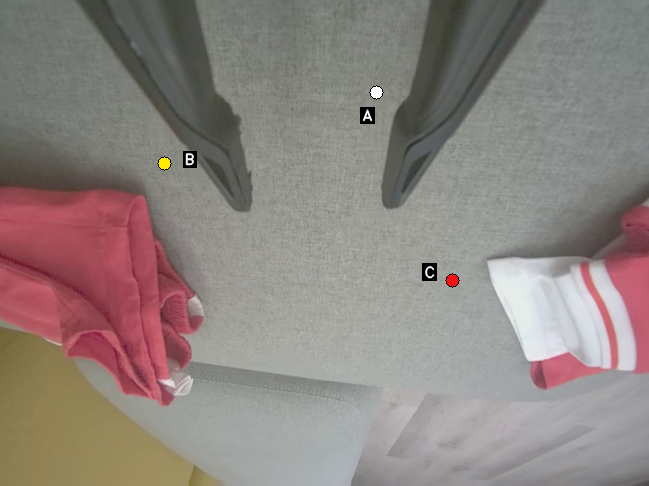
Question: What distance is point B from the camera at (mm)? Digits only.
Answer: 167

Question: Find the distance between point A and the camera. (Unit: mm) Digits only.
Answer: 134

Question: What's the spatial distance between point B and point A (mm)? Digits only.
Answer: 111

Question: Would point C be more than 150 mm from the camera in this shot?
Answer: Yep

